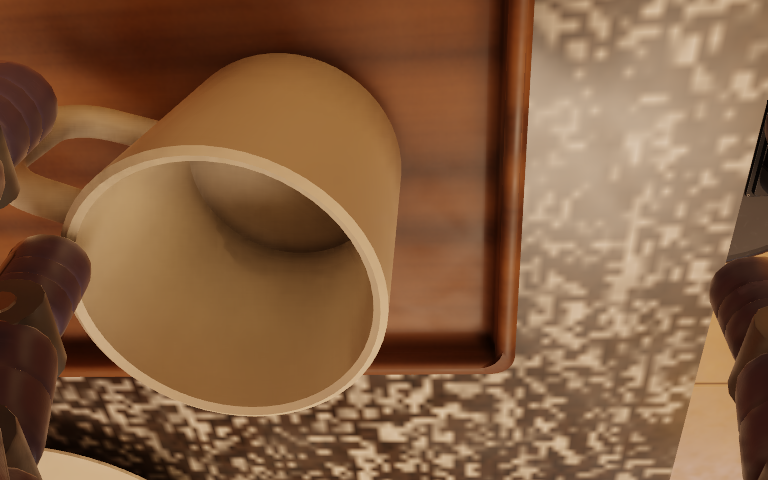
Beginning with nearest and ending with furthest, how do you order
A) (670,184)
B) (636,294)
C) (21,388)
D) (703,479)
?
(21,388) → (670,184) → (636,294) → (703,479)

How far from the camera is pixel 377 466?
35.6cm

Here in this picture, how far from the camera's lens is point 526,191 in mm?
261

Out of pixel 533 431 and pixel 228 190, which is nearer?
pixel 228 190

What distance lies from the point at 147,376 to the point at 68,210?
54mm

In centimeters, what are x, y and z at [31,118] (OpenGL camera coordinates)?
(-7.3, 2.5, -13.3)

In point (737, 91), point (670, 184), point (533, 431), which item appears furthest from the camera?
point (533, 431)

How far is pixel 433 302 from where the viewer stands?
0.931 ft

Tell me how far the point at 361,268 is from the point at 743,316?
4.90 inches

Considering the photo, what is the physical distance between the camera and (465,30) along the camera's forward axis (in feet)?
0.726

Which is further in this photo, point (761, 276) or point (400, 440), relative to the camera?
point (400, 440)

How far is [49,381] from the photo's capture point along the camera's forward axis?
0.425 feet

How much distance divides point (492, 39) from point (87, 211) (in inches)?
5.58

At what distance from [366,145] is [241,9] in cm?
7.3

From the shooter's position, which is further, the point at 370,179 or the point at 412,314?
the point at 412,314

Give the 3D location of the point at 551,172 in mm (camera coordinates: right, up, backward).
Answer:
(67, 27, -256)

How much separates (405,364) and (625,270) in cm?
10.4

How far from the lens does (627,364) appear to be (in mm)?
306

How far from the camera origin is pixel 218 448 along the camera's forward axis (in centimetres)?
35.6

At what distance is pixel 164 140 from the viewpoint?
156 millimetres

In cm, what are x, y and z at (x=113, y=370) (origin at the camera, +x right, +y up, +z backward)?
(-12.4, -6.0, -29.4)

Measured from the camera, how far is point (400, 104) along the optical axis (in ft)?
0.776

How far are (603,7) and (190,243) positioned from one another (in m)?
0.170
